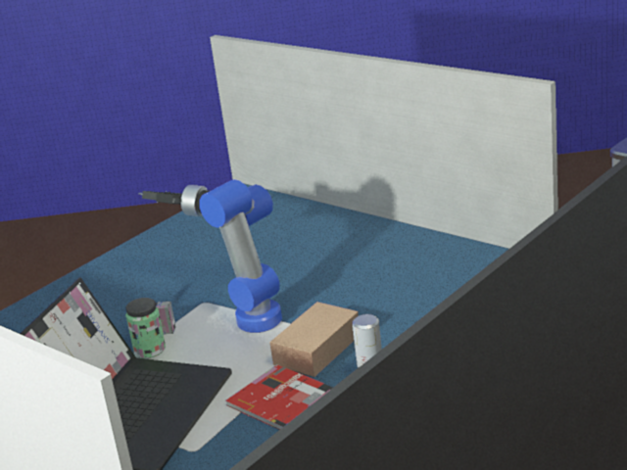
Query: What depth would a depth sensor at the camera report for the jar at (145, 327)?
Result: 8.0 feet from the camera.
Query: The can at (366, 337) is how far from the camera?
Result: Roughly 7.4 feet.
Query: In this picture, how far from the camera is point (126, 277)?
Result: Around 9.4 feet.
